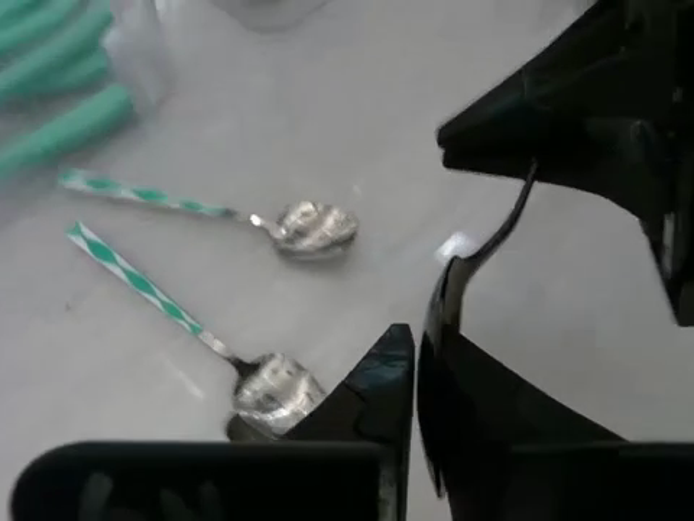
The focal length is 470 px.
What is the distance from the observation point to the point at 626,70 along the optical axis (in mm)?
128

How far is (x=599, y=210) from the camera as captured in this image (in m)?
0.294

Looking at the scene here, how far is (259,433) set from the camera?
0.218 m

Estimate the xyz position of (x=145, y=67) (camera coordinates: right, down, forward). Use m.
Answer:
(-0.135, -0.129, 0.319)

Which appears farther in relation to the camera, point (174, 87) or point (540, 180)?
point (174, 87)

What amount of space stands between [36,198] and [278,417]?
193 millimetres

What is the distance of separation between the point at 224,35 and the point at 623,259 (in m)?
0.310

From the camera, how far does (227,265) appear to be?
10.48 inches

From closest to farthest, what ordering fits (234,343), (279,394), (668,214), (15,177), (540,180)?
1. (668,214)
2. (540,180)
3. (279,394)
4. (234,343)
5. (15,177)

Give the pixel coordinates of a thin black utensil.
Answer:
[516, 217]

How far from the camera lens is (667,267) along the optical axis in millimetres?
152

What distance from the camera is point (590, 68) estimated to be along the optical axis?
0.452 feet

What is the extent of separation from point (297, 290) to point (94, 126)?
0.159 meters

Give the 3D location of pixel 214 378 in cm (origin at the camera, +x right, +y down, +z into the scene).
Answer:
(-6.7, 6.0, 24.0)

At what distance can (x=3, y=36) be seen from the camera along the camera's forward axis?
0.299 meters

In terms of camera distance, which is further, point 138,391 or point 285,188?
point 285,188

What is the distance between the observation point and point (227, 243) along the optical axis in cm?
27.2

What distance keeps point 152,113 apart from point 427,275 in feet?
0.670
